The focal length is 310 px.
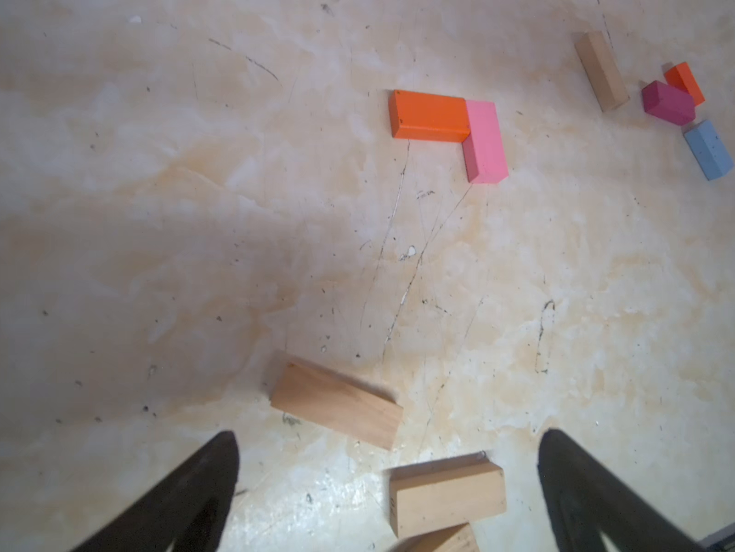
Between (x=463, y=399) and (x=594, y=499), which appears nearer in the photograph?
(x=594, y=499)

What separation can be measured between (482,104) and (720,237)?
33.0 cm

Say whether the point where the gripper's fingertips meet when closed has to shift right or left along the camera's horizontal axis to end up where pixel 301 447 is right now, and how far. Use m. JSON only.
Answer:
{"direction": "left", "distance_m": 0.045}

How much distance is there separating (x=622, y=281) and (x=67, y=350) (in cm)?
40.4

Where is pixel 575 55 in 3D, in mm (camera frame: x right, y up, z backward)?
(218, 215, -308)

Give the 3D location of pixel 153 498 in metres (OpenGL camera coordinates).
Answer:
(-0.047, -0.046, -0.072)

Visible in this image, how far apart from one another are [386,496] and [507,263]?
178mm

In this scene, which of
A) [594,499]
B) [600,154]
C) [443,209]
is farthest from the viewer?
[600,154]

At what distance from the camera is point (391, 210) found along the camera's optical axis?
22.5 cm

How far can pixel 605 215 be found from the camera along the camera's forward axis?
0.282m

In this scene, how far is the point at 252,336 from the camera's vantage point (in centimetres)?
18.9

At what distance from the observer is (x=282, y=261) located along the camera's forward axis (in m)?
0.200

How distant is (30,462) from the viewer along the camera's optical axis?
0.156 metres

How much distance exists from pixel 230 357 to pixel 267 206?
0.089m

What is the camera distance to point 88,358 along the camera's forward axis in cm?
16.8

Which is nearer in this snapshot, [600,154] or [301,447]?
[301,447]

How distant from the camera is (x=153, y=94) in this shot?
0.646ft

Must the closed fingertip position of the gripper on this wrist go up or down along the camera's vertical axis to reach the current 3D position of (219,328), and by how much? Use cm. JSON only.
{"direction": "up", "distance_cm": 2.1}

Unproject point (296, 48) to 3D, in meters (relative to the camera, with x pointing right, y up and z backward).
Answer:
(-0.050, 0.155, -0.227)

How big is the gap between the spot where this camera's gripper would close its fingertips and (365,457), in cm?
11.3

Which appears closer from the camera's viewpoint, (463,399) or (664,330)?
(463,399)

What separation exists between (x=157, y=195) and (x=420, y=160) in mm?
176

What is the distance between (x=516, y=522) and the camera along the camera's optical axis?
21.1cm

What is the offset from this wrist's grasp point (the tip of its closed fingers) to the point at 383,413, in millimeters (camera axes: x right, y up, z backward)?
(4, -28, -92)

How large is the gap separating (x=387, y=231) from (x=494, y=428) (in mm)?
153

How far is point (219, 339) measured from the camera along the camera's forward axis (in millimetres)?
184

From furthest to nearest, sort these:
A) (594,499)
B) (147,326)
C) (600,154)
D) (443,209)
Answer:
(600,154), (443,209), (147,326), (594,499)
